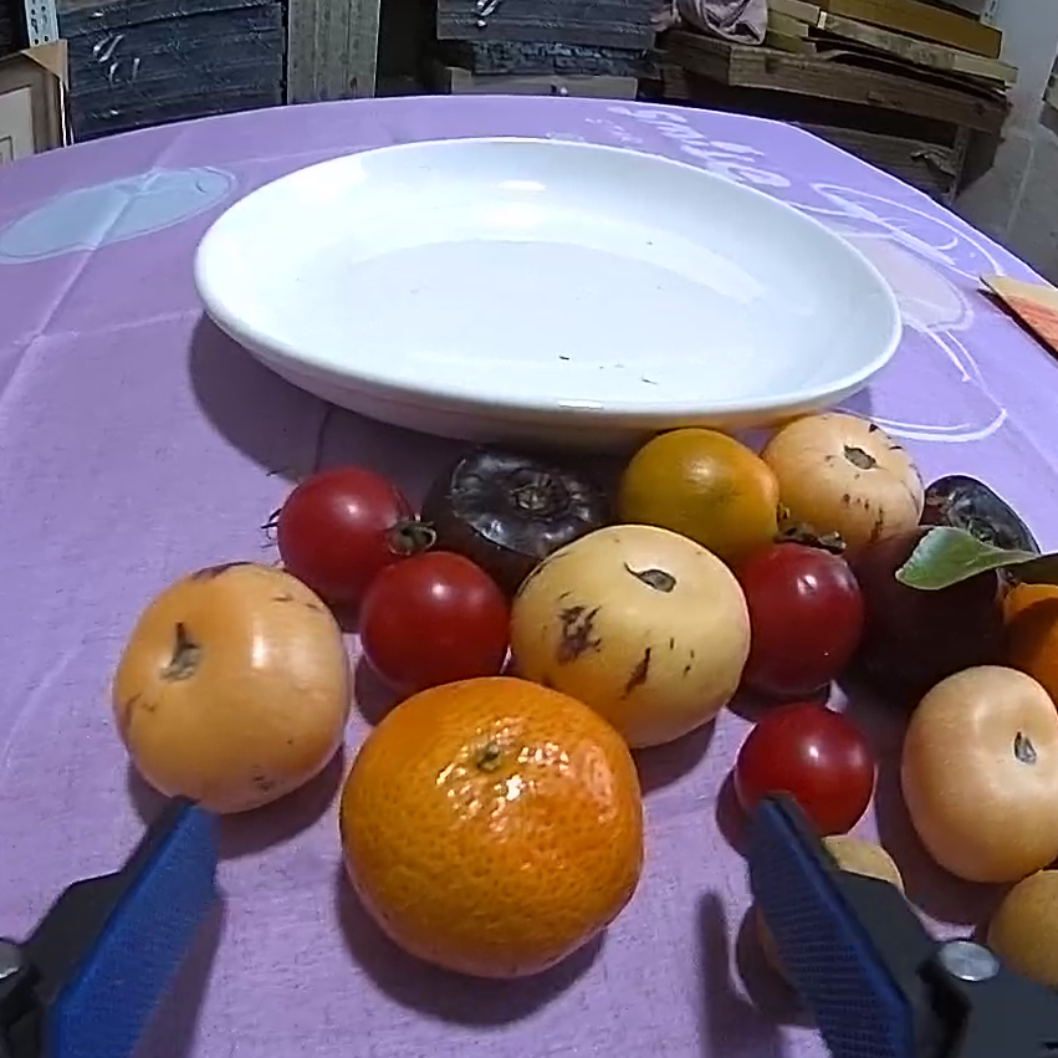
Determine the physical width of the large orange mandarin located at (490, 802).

4.4 centimeters

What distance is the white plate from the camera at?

27.8 centimeters

